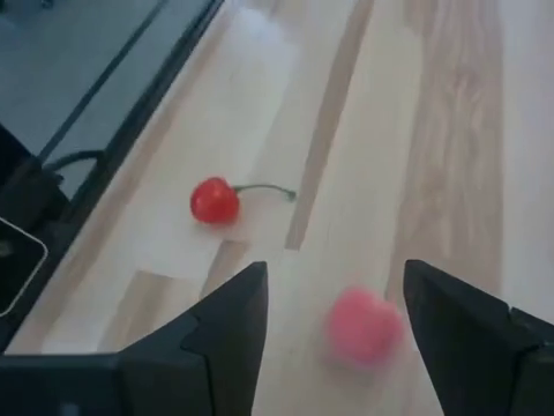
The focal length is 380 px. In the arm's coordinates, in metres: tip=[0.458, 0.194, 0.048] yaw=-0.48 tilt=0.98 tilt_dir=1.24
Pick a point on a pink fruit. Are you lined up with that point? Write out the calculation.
Pink fruit: at (365, 326)
Spot straight below the gripper: (348, 311)
Gap right in the picture ~ 0.005 m
Gap up in the picture ~ -0.005 m
Picture right, in the arm's axes = (cos(yaw), sin(yaw)) = (cos(-0.48), sin(-0.48)) = (0.887, -0.462)
Picture up, in the arm's axes = (-sin(yaw), cos(yaw)) = (0.462, 0.887)
Move = gap right * picture right + gap up * picture up = 0.005 * (0.887, -0.462) + (-0.005) * (0.462, 0.887) = (0.002, -0.007) m
New position = tip + move = (0.458, 0.194) + (0.002, -0.007) = (0.460, 0.187) m
Length of the move = sqrt(0.002**2 + (-0.007)**2) = 0.007 m
Lined up (within 0.02 m)? 0.007 < 0.02, so yes
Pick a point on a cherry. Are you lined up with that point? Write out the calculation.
Cherry: at (214, 200)
Spot straight below the gripper: (348, 311)
Gap right in the picture ~ -0.065 m
Gap up in the picture ~ 0.065 m
Picture right, in the arm's axes = (cos(yaw), sin(yaw)) = (cos(-0.48), sin(-0.48)) = (0.887, -0.462)
Picture up, in the arm's axes = (-sin(yaw), cos(yaw)) = (0.462, 0.887)
Move = gap right * picture right + gap up * picture up = -0.065 * (0.887, -0.462) + 0.065 * (0.462, 0.887) = (-0.028, 0.088) m
New position = tip + move = (0.458, 0.194) + (-0.028, 0.088) = (0.430, 0.282) m
Length of the move = sqrt((-0.028)**2 + 0.088**2) = 0.092 m
Lined up (within 0.02 m)? 0.092 >= 0.02, so no
